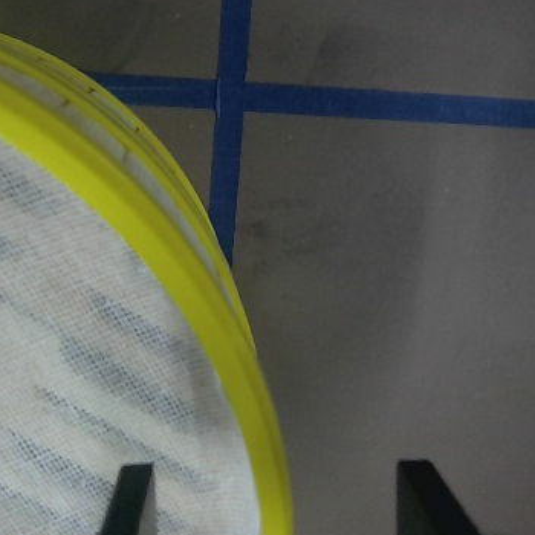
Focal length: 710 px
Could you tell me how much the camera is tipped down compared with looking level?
71°.
